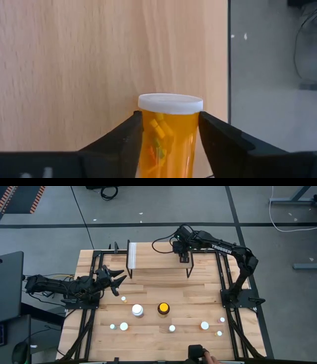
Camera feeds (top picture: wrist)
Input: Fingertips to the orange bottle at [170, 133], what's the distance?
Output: 0.6 in.
